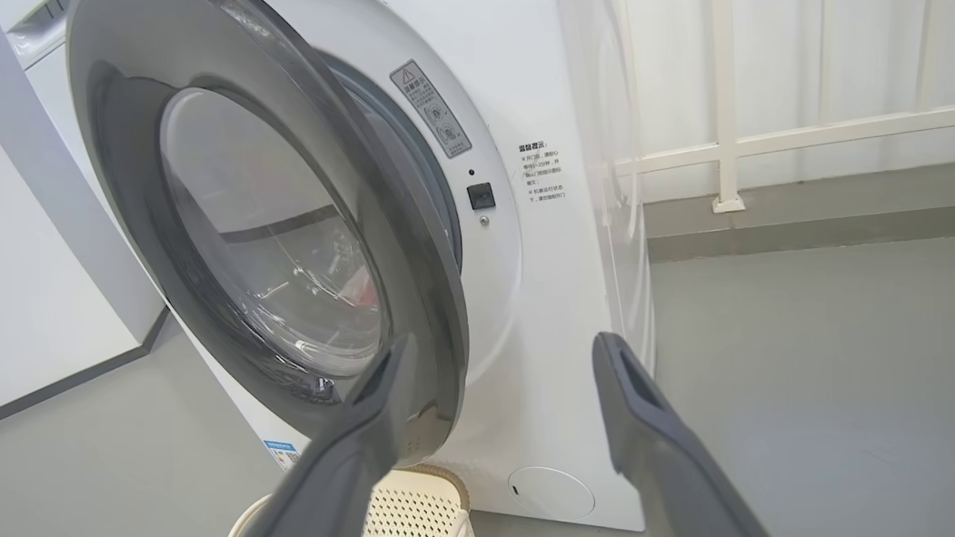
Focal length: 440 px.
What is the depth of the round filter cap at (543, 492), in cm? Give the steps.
Real size ≈ 10.0 cm
Opposite edges: (509, 487), (595, 500)
Apparent size = √((595 − 509)² + (500 − 487)²) = 87 px
Distance = focal length × real size / apparent size = 440 × 10.0 / 87 = 50.6 cm
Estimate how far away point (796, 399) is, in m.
0.62
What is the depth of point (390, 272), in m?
0.27
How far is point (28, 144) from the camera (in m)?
1.18
